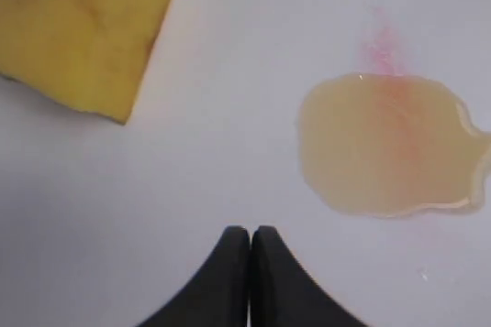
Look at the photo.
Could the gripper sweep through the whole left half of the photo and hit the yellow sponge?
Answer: Yes.
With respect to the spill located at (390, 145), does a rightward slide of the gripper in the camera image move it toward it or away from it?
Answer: Toward it.
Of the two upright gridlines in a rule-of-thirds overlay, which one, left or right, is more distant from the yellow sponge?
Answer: Right.
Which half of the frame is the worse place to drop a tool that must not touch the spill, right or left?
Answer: Right.
